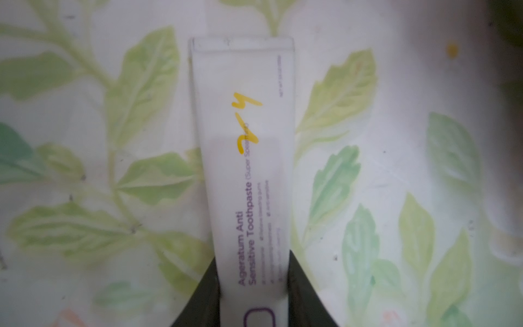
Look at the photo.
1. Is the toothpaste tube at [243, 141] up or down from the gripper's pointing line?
Up.
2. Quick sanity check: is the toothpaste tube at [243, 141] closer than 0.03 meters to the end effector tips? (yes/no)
No.
